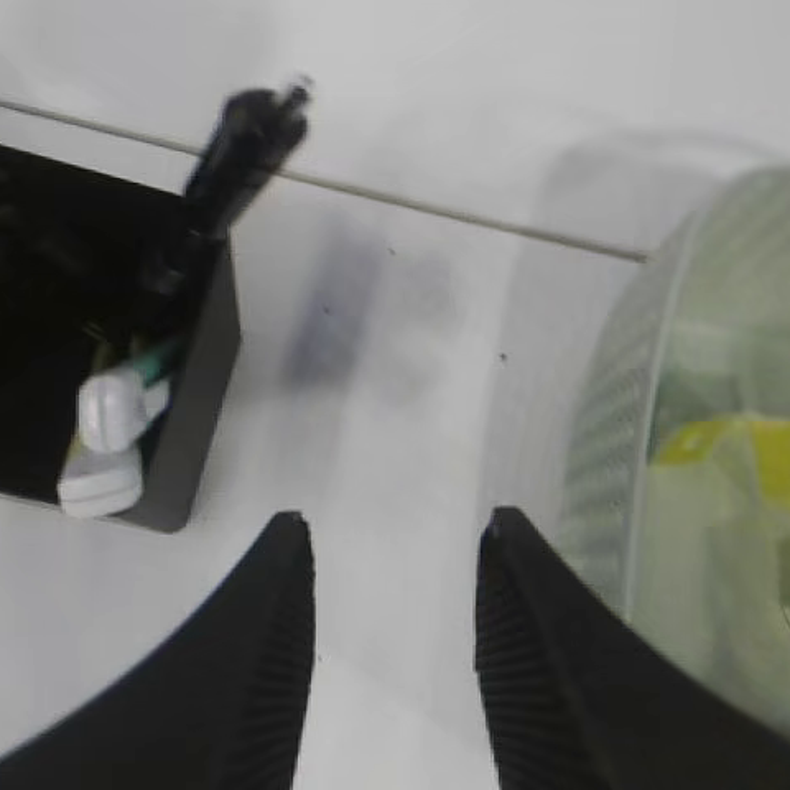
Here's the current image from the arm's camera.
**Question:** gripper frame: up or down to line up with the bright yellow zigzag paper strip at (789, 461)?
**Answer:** down

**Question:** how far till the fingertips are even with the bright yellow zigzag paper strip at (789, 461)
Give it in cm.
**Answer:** 13.2

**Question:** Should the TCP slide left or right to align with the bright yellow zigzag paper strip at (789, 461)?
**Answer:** right

